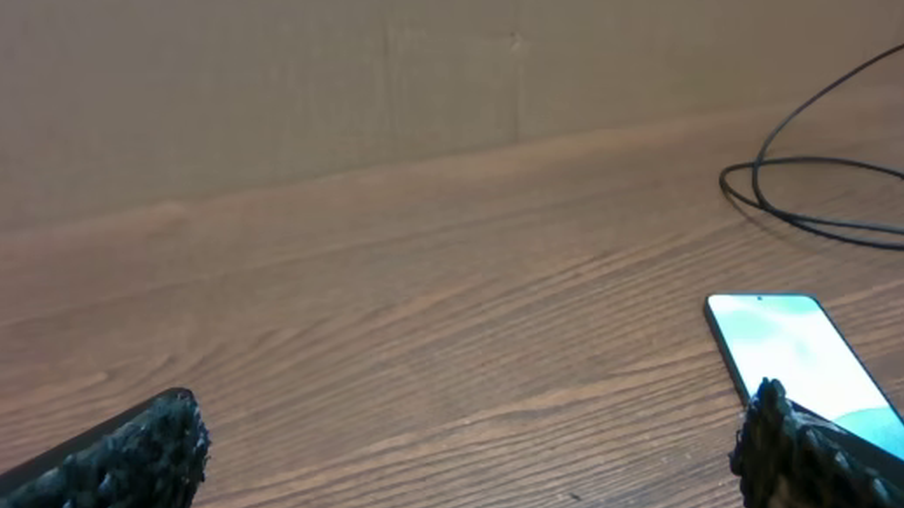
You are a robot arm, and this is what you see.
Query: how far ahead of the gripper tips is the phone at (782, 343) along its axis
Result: 21.0 cm ahead.
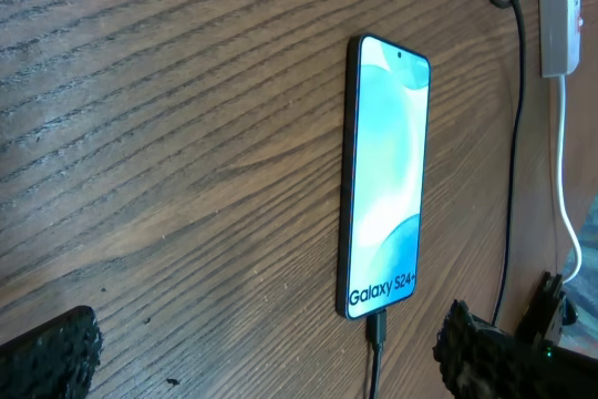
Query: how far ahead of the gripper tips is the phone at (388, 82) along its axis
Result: 14.1 cm ahead.
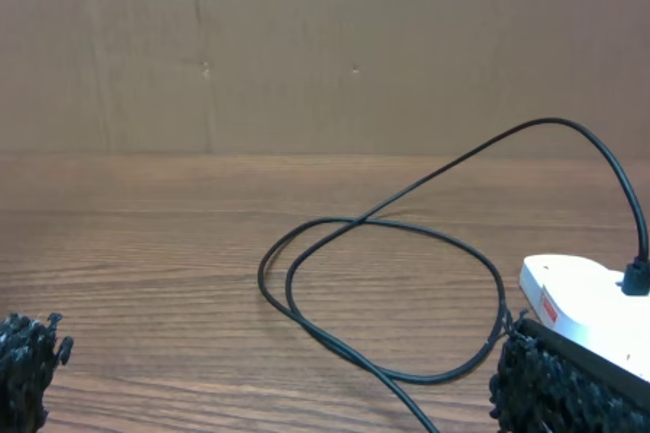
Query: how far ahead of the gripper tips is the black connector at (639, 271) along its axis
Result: 17.4 cm ahead.
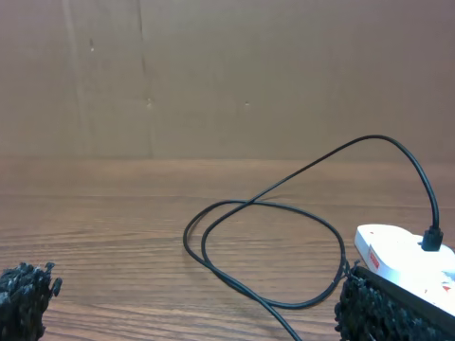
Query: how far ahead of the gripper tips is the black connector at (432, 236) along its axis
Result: 17.5 cm ahead.
